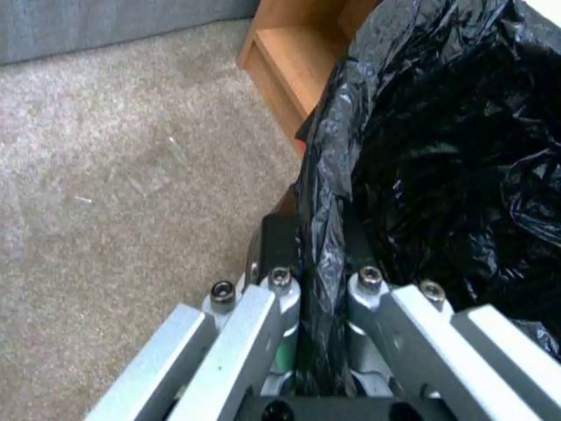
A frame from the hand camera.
Taking the point at x=134, y=69 as the reference, the point at x=245, y=120 is farther away by 80 mm.
From where the picture was taken, the point at x=401, y=363 is about 80 mm away.
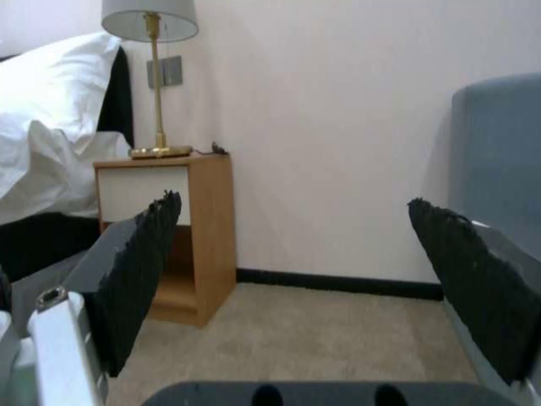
Taking the point at x=98, y=298 as the reference, the point at x=249, y=56 is farther away by 1047 mm.
From where the picture was taken, the point at x=421, y=138 is about 972 mm away.
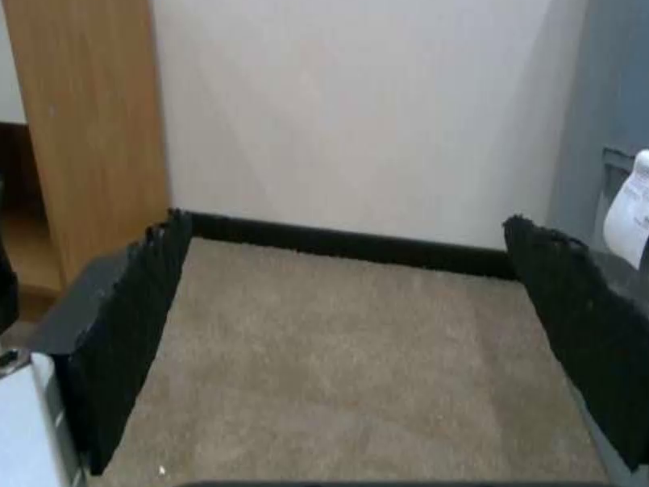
From where the picture was taken, the point at x=426, y=110 is about 768 mm away.
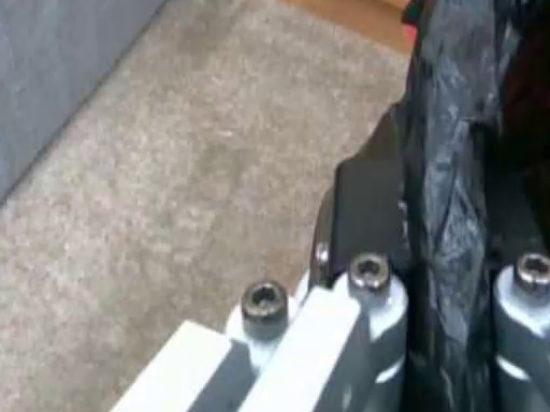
From where the picture was taken, the point at x=56, y=222 is about 515 mm away.
